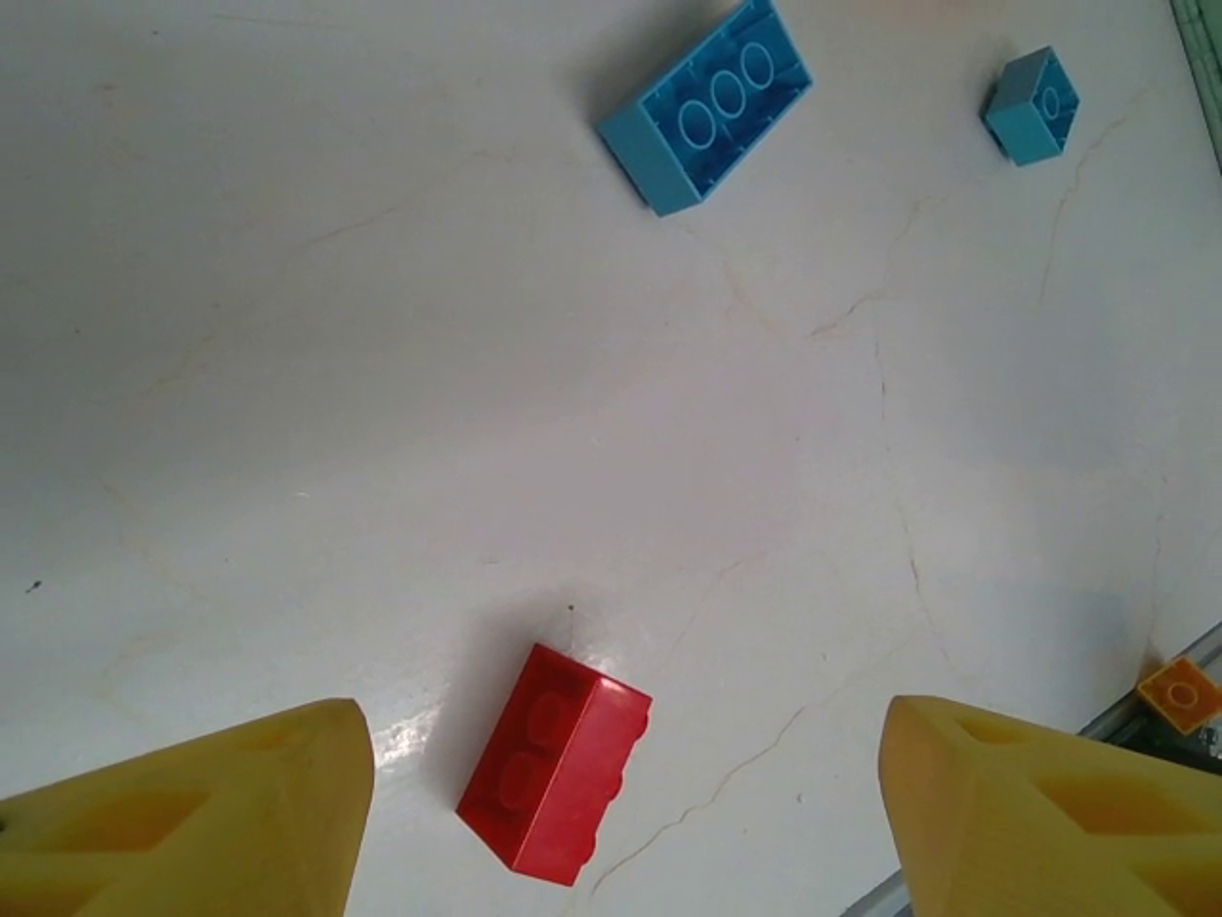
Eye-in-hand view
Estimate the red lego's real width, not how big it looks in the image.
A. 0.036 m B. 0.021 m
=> A
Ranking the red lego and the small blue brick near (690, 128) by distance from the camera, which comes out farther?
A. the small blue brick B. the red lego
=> A
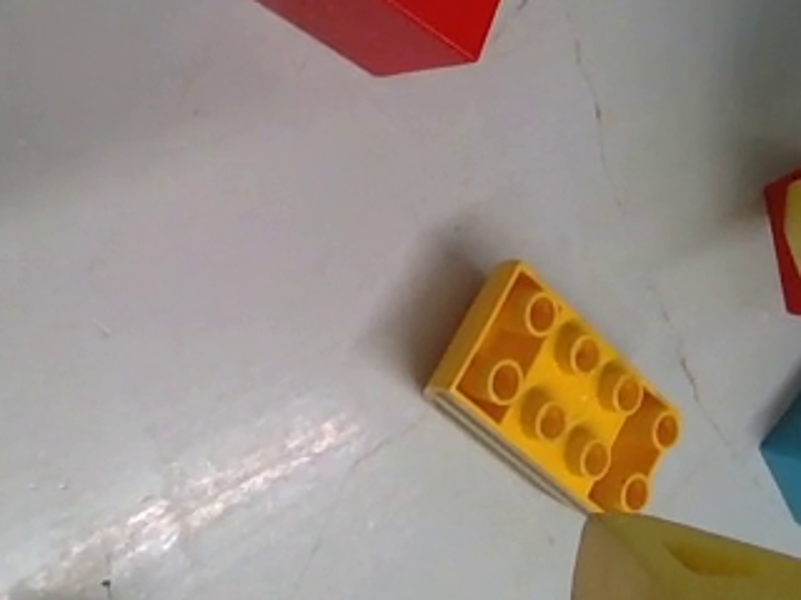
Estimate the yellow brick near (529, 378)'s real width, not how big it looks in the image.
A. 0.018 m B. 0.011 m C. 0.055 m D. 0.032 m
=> D
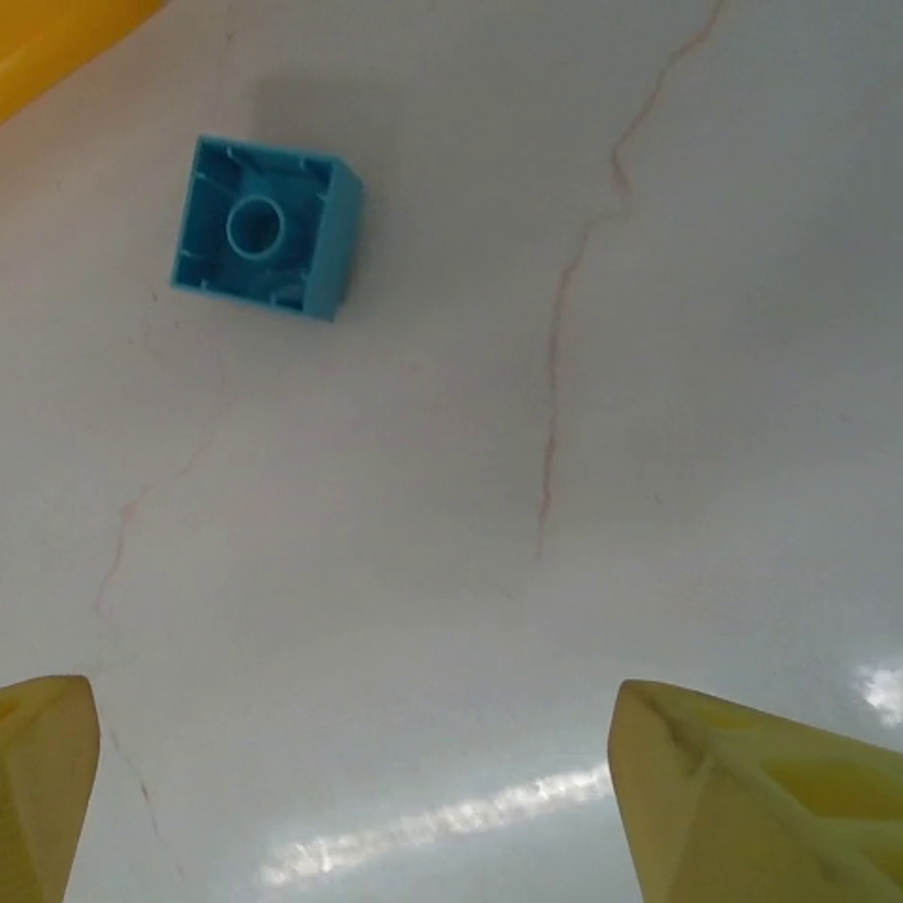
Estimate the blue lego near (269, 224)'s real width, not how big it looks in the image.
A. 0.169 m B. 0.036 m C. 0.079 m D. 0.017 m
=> B
